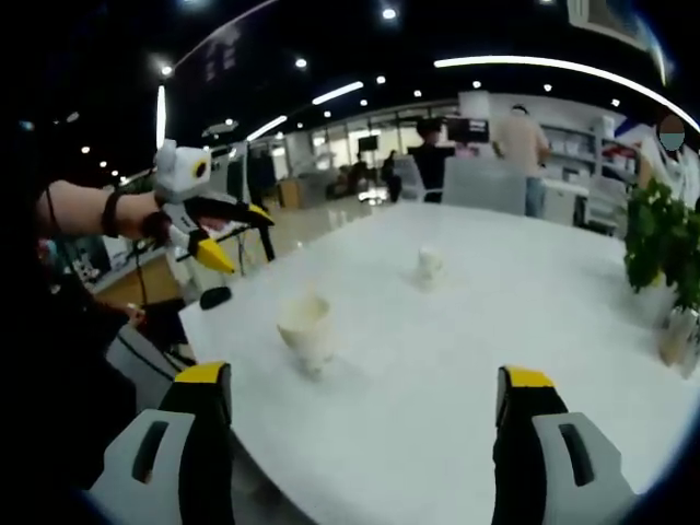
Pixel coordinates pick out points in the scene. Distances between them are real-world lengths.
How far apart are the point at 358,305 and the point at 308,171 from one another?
19.073ft

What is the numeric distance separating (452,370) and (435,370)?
0.024 meters

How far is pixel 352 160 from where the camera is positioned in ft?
18.151

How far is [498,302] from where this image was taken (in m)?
0.402

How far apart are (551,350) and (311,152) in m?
6.145

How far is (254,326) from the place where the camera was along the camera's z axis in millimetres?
429

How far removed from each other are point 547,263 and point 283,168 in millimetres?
6074

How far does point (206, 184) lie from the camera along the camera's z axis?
10.09 inches

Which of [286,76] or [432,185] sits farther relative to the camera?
[286,76]

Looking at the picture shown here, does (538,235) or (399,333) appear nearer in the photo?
(399,333)

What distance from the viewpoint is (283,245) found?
3411 mm

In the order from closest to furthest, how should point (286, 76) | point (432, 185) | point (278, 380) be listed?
point (278, 380)
point (432, 185)
point (286, 76)

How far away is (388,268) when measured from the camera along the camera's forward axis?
58.3 centimetres

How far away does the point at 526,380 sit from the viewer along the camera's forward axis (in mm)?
74

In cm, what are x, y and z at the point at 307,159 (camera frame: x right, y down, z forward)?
(-137.4, -275.4, 540.0)

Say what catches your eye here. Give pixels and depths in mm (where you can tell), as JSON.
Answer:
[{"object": "plant", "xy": [662, 253]}, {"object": "bare forearm", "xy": [82, 210]}, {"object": "smaller cup", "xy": [429, 265], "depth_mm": 446}]

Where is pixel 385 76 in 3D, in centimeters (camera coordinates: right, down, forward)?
(48.0, -381.5, 347.5)

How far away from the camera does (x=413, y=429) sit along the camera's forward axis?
0.219 m
